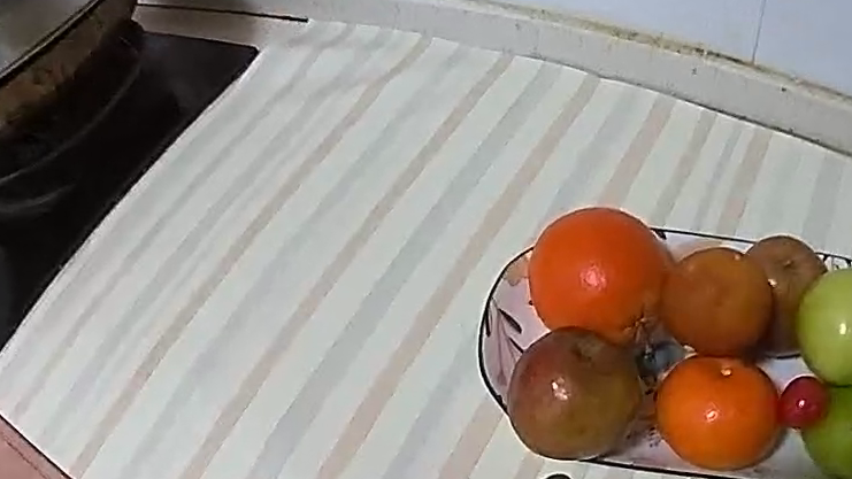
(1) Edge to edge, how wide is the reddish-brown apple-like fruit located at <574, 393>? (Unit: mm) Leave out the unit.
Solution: 68
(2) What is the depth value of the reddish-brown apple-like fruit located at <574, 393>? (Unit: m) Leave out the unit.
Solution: 0.317
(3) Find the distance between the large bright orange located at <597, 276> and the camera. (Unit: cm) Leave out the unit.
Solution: 35.0
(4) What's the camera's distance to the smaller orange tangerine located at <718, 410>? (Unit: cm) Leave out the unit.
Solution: 32.8
